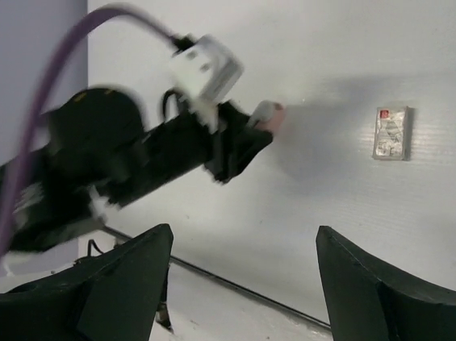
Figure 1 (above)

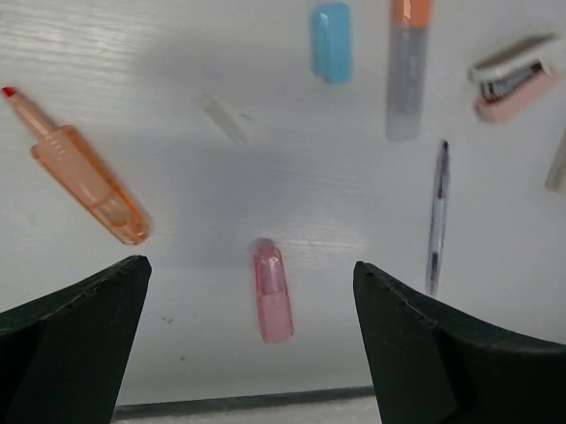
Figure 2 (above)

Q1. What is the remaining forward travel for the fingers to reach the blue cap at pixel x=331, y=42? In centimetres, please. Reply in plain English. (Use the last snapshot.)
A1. Estimated 15 cm.

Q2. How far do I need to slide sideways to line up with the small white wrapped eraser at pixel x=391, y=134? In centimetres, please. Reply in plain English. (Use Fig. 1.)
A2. Something like 14 cm right.

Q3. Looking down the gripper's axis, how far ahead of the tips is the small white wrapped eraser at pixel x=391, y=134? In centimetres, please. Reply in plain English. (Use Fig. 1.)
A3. Close to 17 cm.

